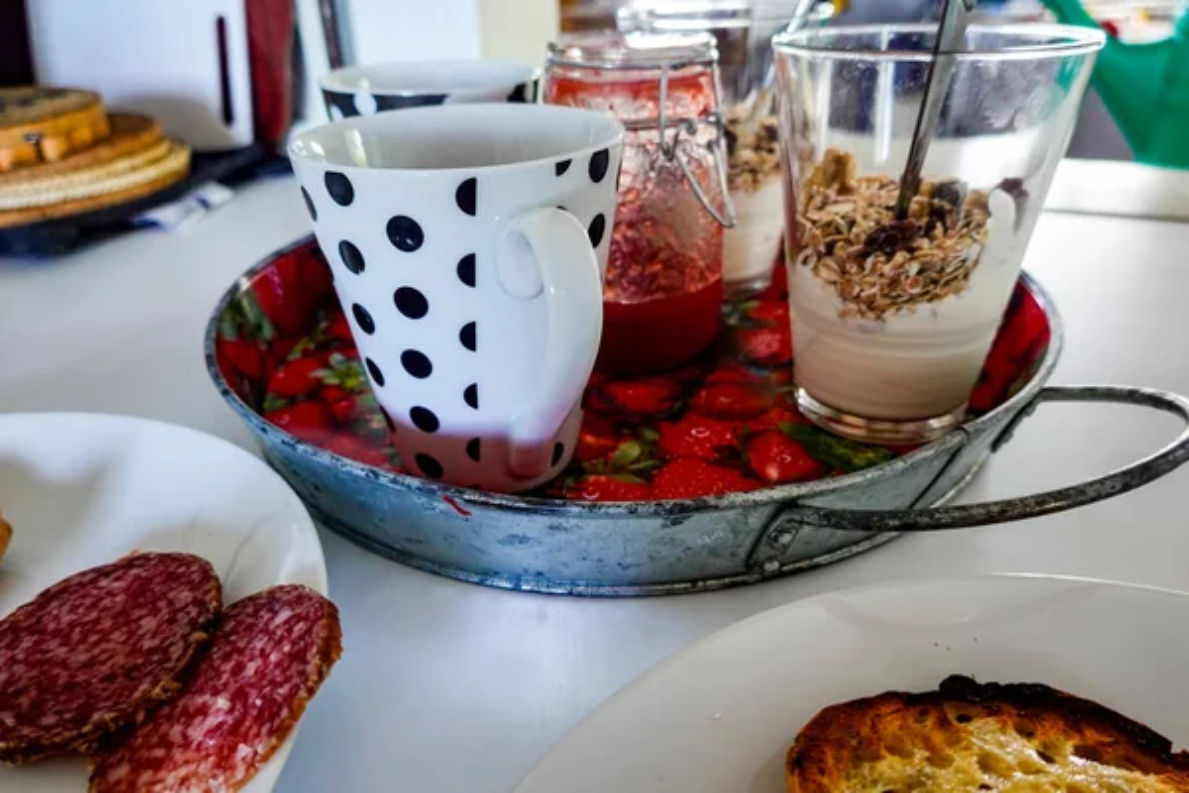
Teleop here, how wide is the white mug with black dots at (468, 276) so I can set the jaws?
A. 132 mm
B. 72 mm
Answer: B
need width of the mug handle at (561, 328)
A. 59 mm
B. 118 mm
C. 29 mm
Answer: C
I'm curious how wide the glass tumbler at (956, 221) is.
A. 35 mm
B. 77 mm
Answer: B
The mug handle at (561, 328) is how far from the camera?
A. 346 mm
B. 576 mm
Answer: A
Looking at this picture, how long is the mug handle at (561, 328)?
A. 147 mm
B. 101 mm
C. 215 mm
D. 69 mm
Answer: D
